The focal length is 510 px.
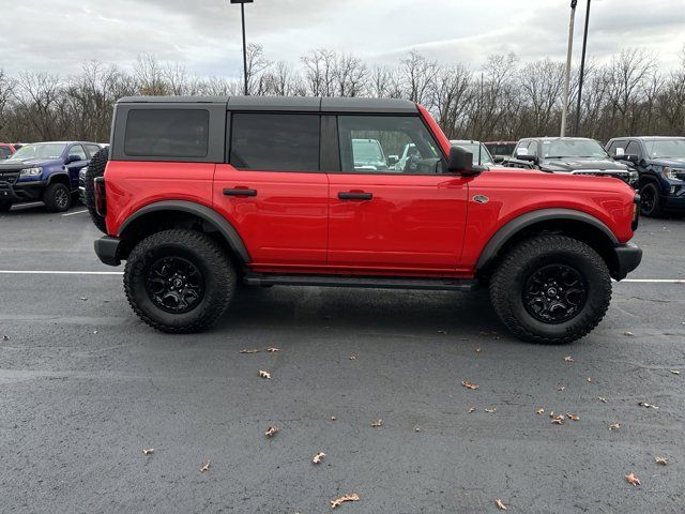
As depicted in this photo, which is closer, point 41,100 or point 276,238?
point 276,238

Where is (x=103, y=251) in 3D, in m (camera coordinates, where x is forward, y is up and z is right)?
(4.42, 0.05, -2.09)

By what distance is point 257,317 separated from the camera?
16.3ft

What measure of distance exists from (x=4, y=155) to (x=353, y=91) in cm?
2683

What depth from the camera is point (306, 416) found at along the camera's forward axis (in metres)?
3.13

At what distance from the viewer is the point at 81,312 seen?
5.09 m

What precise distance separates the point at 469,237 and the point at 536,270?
0.63 meters

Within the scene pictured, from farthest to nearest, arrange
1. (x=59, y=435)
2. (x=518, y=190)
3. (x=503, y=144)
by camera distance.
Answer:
1. (x=503, y=144)
2. (x=518, y=190)
3. (x=59, y=435)

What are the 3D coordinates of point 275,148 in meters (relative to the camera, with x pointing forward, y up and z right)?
(4.31, 0.92, -0.57)

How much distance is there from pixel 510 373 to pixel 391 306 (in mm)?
1738

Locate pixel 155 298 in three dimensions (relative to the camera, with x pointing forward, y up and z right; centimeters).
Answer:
(446, -36, -164)

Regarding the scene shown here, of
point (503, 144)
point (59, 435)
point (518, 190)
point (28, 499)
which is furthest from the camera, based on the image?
point (503, 144)

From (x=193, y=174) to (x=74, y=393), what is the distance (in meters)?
1.89

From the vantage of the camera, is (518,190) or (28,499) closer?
(28,499)

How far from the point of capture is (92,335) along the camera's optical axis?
4.48 m

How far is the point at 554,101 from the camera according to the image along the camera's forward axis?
40156 mm

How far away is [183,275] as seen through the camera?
175 inches

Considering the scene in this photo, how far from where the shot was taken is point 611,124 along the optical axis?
39.2 meters

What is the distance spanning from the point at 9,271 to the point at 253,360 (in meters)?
4.71

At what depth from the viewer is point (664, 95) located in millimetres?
36562

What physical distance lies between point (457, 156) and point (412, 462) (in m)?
2.35

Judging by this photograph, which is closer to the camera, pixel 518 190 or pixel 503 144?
pixel 518 190

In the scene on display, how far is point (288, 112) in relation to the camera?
169 inches
